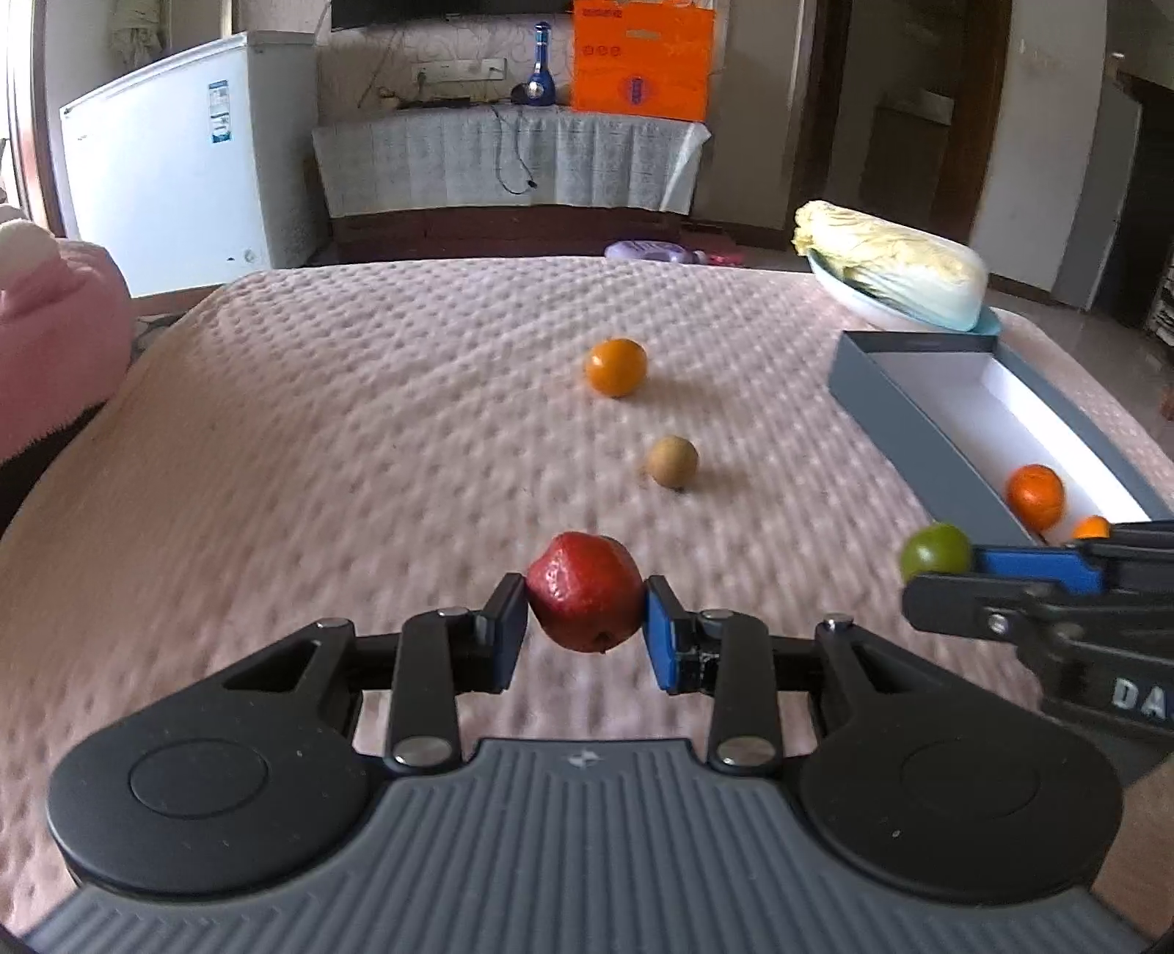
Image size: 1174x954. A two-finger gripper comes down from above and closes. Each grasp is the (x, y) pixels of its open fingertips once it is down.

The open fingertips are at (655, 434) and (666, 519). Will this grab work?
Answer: Yes

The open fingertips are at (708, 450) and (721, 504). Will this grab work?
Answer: No

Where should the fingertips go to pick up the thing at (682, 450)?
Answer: [[612, 461], [730, 479]]

